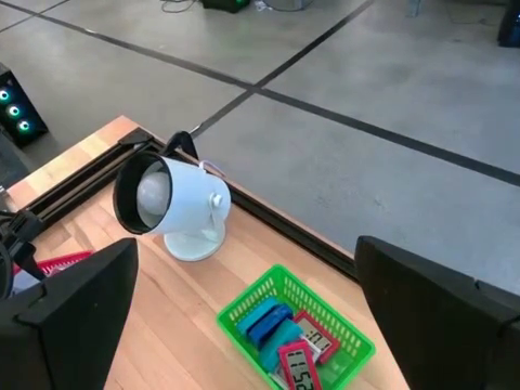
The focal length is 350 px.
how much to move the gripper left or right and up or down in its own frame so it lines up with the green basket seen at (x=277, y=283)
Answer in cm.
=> 7.1 cm to the right and 22.8 cm down.
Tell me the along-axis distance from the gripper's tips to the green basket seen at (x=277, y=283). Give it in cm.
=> 30.8 cm.
